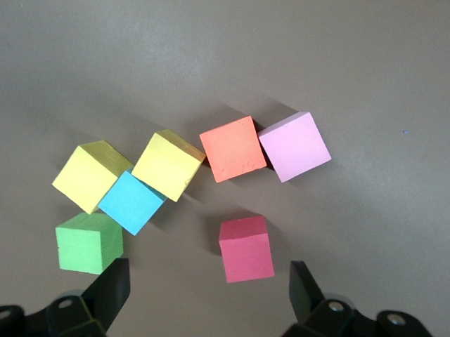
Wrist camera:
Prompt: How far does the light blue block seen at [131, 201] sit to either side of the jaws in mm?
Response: Left 106 mm.

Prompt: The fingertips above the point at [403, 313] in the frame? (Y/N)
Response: Y.

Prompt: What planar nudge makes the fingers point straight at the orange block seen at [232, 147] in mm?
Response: Right 16 mm, then up 77 mm.

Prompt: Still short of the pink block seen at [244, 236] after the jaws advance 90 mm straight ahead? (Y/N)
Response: Y.

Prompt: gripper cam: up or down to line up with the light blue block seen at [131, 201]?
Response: Up.

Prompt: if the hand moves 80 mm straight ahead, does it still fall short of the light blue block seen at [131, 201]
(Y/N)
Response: Y.

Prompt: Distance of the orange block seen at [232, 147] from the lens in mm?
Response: 310 mm.

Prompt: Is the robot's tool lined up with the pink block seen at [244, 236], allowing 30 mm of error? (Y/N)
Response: N.

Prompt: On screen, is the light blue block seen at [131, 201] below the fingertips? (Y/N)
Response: N.

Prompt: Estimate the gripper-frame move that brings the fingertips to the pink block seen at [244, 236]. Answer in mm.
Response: Right 31 mm, then down 33 mm, then forward 167 mm.

